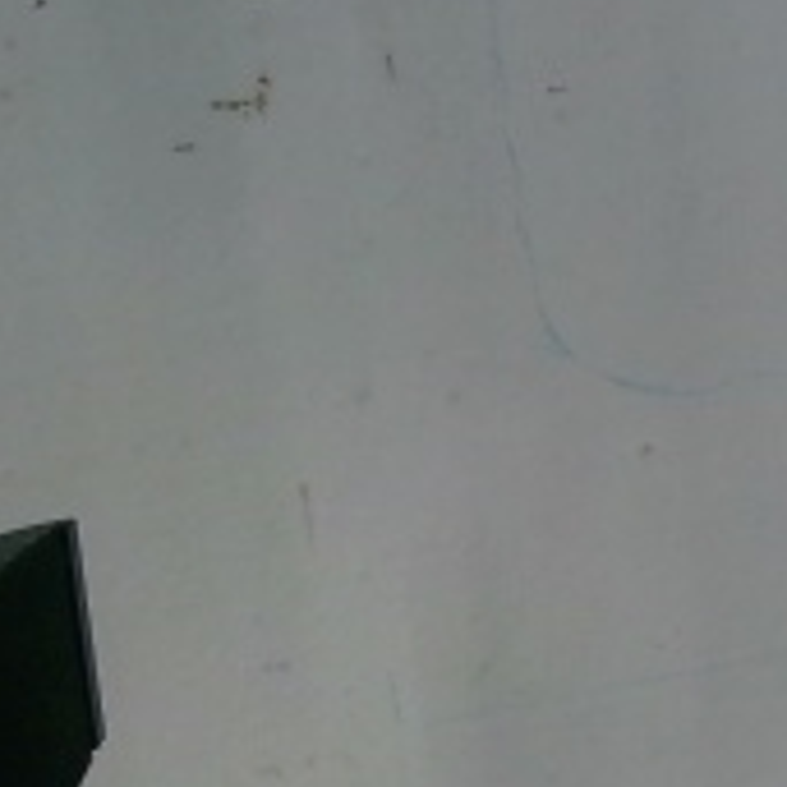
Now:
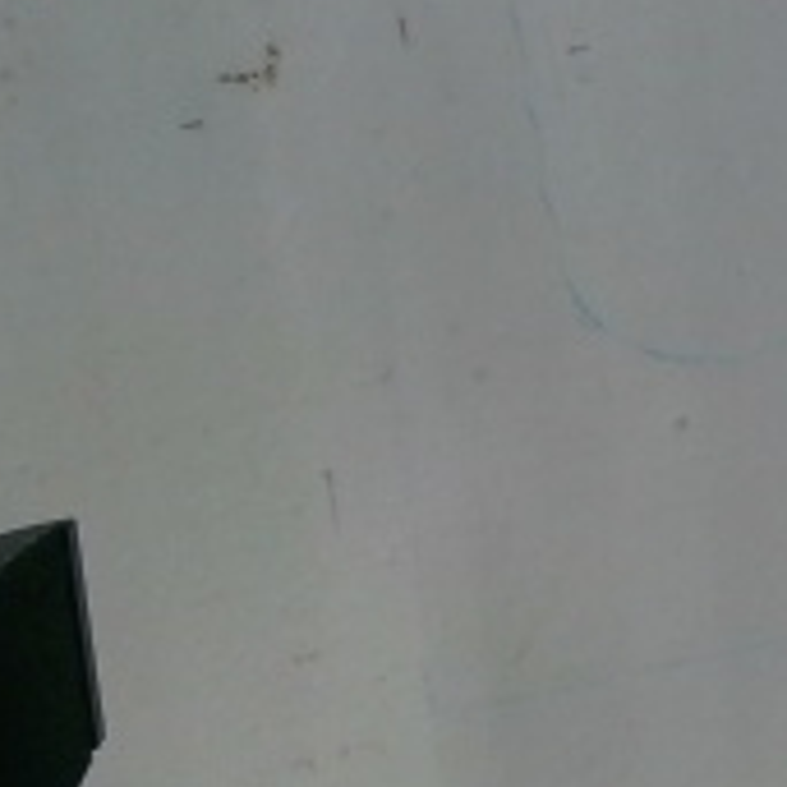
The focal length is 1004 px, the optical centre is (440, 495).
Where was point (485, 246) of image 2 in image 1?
[463, 273]
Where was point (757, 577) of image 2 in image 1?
[717, 600]
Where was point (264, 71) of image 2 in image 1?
[255, 99]
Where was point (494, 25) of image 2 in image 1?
[478, 64]
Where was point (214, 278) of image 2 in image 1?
[200, 296]
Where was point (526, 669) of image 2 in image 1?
[492, 684]
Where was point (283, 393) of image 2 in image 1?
[263, 409]
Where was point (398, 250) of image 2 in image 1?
[379, 275]
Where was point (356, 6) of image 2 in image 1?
[346, 41]
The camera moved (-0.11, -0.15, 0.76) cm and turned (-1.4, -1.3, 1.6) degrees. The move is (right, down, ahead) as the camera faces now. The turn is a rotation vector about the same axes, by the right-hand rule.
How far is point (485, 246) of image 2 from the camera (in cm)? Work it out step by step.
Match in image 1: (463, 273)
Lens distortion: small
Without the rotation = (463, 273) rotated by (1.4, 1.3, -1.6) degrees = (479, 246)
Parallax in x = 479 - 485 = -6 px, too small to triangulate
Estimated depth ≈ 23.0 cm
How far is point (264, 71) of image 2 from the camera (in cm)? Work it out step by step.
Match in image 1: (255, 99)
Lens distortion: small
Without the rotation = (255, 99) rotated by (1.4, 1.3, -1.6) degrees = (265, 77)
Parallax in y = 77 - 71 = 6 px, too small to triangulate
Estimated depth ≈ 22.2 cm
